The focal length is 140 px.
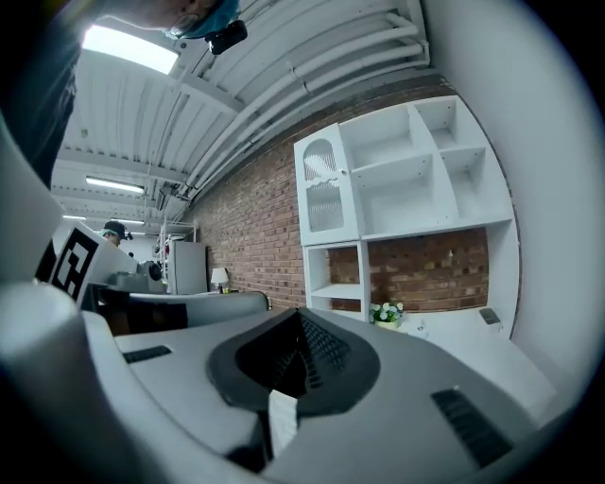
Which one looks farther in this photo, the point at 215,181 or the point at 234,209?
the point at 215,181

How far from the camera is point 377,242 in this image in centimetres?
82.8

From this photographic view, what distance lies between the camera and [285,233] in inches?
49.21

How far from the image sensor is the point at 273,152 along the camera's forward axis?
4.668 ft

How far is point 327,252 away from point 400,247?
1.583 feet

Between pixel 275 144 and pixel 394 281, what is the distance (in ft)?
5.578

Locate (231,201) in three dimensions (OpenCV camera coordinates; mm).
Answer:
(-979, -496, 1838)

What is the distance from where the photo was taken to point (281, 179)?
131.9 cm

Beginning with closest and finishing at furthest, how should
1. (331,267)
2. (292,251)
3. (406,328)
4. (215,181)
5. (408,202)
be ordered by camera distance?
(406,328) < (408,202) < (331,267) < (292,251) < (215,181)

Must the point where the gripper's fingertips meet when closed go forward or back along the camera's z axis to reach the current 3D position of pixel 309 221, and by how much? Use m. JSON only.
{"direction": "forward", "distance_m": 0.626}

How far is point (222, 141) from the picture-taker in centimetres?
133.2

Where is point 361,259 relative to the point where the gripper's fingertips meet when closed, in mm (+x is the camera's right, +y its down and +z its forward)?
(269, 44, 483)

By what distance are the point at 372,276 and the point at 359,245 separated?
36.9 centimetres

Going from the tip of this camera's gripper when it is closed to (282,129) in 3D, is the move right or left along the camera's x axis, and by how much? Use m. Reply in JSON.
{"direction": "left", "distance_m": 0.204}

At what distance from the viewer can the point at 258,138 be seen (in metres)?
1.384

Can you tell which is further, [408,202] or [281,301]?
[281,301]

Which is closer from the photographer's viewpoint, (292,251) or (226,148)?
(292,251)

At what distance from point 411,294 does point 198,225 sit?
132.23 inches

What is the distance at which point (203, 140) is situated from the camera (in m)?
1.633

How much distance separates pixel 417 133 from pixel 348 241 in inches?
27.27

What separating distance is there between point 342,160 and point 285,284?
1.034m

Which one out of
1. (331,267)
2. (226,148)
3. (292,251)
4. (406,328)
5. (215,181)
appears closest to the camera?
(406,328)

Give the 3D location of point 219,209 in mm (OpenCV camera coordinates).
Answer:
(-1270, -436, 2022)

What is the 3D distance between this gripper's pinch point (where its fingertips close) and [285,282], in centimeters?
116.9

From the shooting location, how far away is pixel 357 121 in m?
0.624

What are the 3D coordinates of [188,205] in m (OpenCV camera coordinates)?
(-2.798, -0.789, 2.955)

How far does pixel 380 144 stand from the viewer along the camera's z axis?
75.8 centimetres
